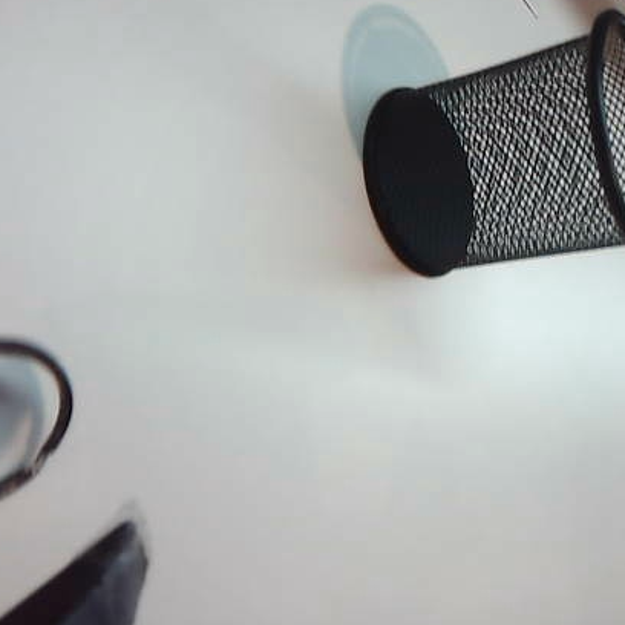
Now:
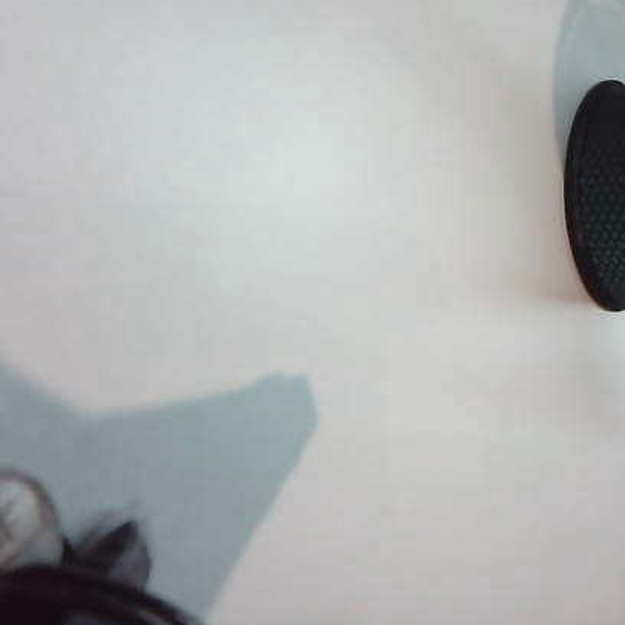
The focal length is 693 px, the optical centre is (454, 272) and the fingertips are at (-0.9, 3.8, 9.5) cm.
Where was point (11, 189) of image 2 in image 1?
out of view
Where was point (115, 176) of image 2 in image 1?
out of view
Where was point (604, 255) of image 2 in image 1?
[415, 230]
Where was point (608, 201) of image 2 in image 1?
[407, 184]
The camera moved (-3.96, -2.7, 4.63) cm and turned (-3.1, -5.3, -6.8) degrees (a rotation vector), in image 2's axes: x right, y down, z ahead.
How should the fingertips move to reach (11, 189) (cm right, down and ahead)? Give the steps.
In image 1: out of view, so can't triangulate
Estimated depth ≈ 9.2 cm
Right of the camera = (x - centre x) * depth / focal length = (11 - 454) * 9.2 / 693 = -5.9 cm
Down from the camera = (y - centre y) * depth / focal length = (189 - 272) * 9.2 / 693 = -1.1 cm
From the fingertips = (right, down, depth) - fingertips = (-5.9, -1.1, 9.2) - (-0.9, 3.8, 9.5) = (-5.0, -4.9, -0.3) cm
Would closing now pinch that exact spot? no
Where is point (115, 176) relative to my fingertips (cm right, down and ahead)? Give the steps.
In image 1: out of view, so can't triangulate
Estimated depth ≈ 10.4 cm
Right of the camera = (x - centre x) * depth / focal length = (115 - 454) * 10.4 / 693 = -5.1 cm
Down from the camera = (y - centre y) * depth / focal length = (176 - 272) * 10.4 / 693 = -1.4 cm
From the fingertips = (right, down, depth) - fingertips = (-5.1, -1.4, 10.4) - (-0.9, 3.8, 9.5) = (-4.2, -5.2, 0.9) cm
Would closing now pinch that exact spot? no
